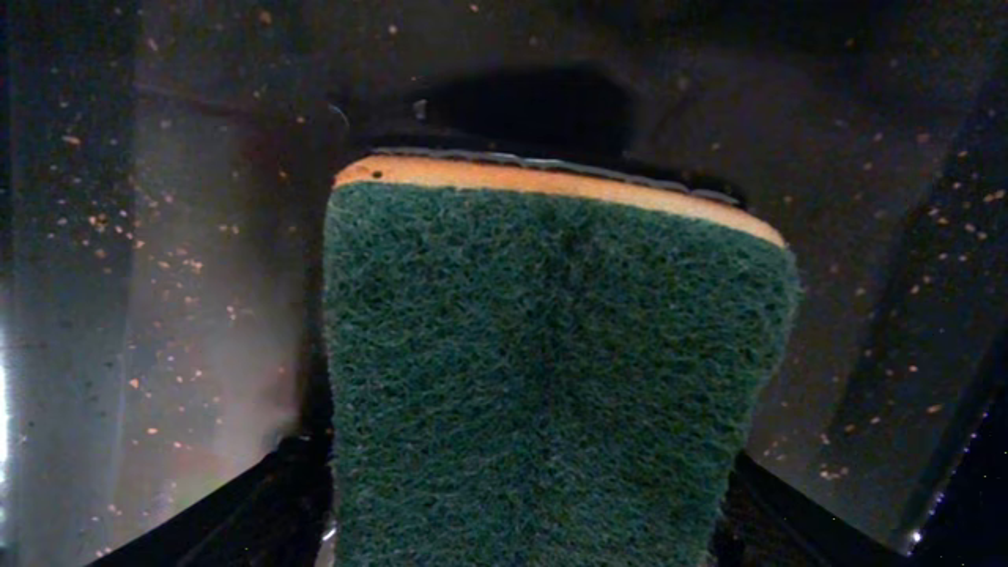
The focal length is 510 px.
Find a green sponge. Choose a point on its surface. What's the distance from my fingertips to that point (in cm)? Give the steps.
Where the fingertips would meet: pixel (503, 466), depth ≈ 9.5 cm
Green sponge: pixel (550, 378), depth ≈ 7.5 cm
Ahead = object depth - fingertip depth = 7.5 - 9.5 = -2.0 cm
Right of the fingertips ≈ 0.7 cm
Down from the fingertips ≈ -2.0 cm
Distance = sqrt(ahead^2 + right^2 + down^2) = sqrt((-2.0)^2 + 0.7^2 + (-2.0)^2) = 2.9 cm
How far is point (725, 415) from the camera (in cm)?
6.8
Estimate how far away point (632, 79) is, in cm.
7.5
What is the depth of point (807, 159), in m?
0.079
